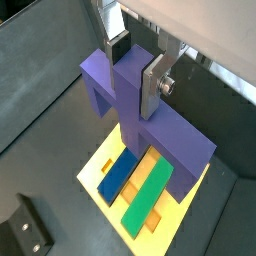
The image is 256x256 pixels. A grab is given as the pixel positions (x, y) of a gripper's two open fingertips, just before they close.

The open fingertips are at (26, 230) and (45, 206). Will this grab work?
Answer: Yes

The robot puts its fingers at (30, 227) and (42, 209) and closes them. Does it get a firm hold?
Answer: Yes

